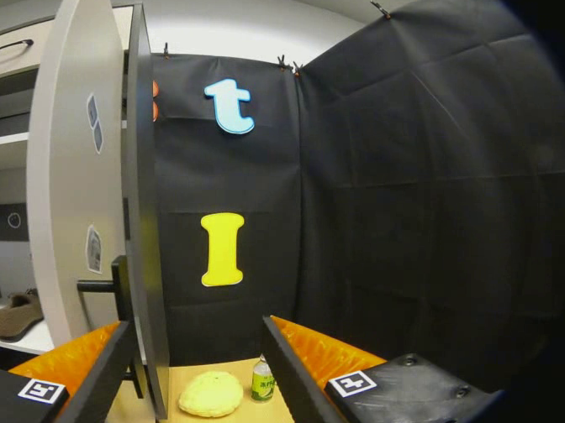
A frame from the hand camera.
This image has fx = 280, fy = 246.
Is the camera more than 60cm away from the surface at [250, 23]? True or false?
true
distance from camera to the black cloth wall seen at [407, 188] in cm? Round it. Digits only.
74
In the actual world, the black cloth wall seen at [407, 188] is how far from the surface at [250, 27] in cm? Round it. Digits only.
122
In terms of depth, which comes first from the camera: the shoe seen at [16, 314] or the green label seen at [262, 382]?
shoe
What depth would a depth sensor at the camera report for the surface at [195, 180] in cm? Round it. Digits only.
96
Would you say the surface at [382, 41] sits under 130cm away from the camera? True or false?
true
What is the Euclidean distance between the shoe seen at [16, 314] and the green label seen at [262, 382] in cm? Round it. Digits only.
65
